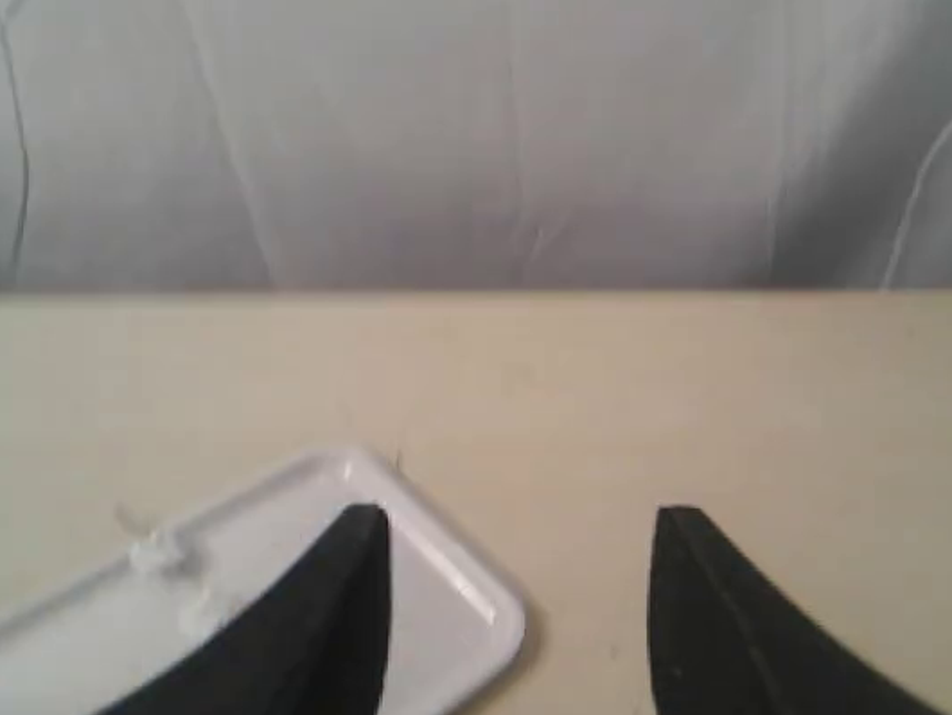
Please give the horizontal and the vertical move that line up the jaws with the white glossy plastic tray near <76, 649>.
9 in to the left, then 9 in down
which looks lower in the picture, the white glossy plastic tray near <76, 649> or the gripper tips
the white glossy plastic tray near <76, 649>
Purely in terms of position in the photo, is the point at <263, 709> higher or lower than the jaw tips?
lower
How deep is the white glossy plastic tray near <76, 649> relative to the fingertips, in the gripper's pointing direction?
around 11 in
